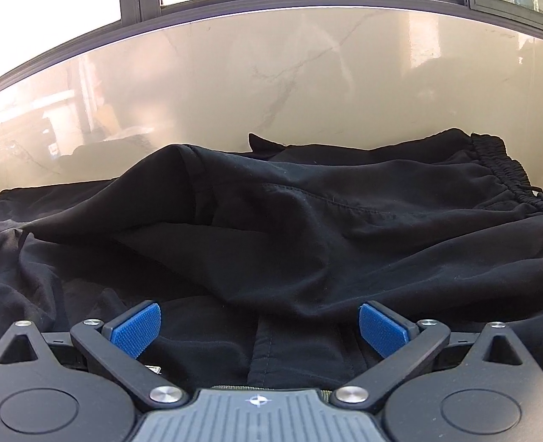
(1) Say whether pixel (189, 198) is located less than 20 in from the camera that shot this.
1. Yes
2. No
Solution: 1
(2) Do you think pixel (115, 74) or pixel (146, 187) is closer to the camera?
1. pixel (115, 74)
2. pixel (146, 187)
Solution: 2
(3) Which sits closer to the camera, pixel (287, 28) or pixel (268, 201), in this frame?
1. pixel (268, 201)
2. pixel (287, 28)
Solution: 1
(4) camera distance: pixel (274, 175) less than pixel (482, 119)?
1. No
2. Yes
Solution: 2
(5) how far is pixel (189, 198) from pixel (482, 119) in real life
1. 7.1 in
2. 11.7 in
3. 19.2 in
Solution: 3
